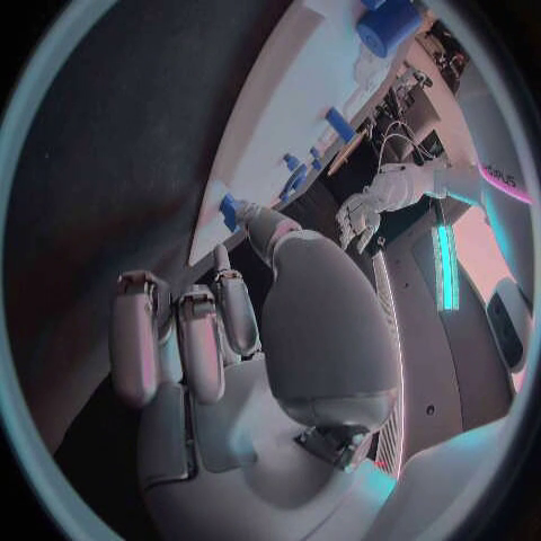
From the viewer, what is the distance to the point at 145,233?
8.5cm

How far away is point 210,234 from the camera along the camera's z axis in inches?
6.58

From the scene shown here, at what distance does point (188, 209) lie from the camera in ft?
0.36

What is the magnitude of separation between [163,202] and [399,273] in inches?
112.30

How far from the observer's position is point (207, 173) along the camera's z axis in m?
0.10

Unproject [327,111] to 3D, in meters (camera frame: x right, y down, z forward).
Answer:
(0.066, -0.137, 0.121)

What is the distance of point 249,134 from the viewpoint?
0.254 ft

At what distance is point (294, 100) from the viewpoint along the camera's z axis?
79 mm

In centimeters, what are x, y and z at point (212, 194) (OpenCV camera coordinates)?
(-4.2, -4.8, 11.1)

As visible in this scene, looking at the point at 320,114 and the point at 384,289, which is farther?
the point at 384,289

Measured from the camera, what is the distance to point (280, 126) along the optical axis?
0.09m

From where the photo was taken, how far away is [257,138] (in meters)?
0.08

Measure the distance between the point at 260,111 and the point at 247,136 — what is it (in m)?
0.01

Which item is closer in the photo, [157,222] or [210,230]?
[157,222]

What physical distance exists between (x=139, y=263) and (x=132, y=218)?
4.2cm

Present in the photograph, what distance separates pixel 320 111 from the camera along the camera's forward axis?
0.11 metres

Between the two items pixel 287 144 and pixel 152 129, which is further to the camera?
pixel 287 144

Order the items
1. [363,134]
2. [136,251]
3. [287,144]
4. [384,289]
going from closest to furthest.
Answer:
[136,251] → [287,144] → [363,134] → [384,289]

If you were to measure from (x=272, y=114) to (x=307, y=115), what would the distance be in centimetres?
5.4

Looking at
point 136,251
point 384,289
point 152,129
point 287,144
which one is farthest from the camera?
point 384,289

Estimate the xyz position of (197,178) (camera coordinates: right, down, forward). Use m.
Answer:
(-0.049, -0.052, 0.095)

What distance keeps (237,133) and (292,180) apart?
0.720 ft

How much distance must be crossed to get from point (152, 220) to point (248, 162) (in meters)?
0.07
